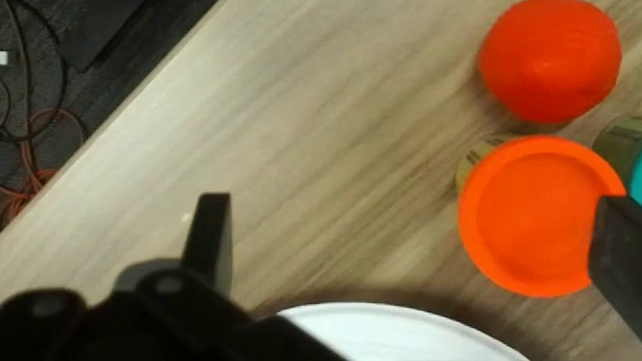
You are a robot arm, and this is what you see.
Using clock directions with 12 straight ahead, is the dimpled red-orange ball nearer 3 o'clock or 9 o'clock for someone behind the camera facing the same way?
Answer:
3 o'clock
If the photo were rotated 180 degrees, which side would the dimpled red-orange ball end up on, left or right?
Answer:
left
